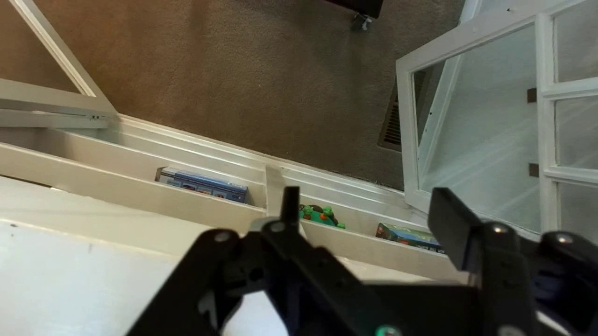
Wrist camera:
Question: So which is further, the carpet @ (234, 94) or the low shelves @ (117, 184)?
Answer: the carpet

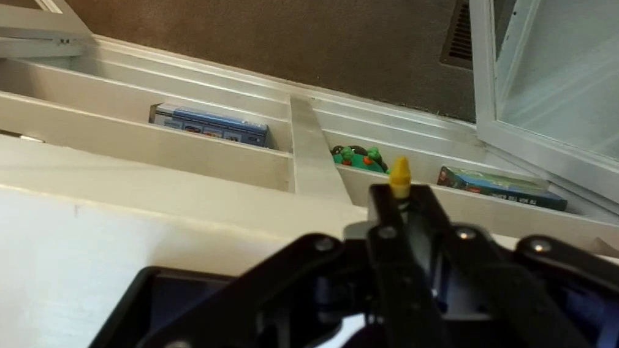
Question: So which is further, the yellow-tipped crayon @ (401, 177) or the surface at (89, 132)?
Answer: the surface at (89, 132)

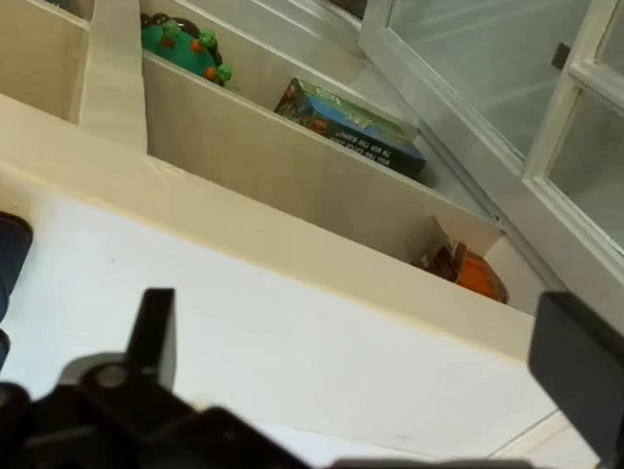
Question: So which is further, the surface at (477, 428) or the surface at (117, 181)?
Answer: the surface at (477, 428)

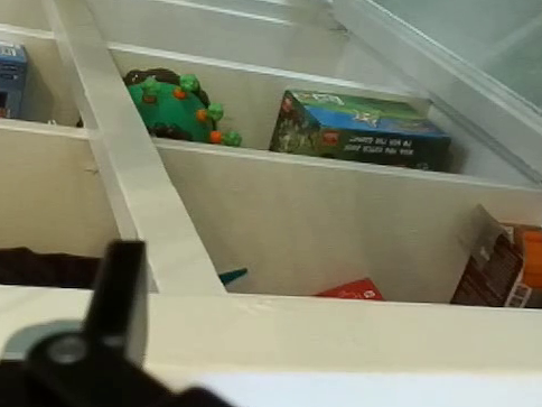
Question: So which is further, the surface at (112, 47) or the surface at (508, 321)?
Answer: the surface at (112, 47)

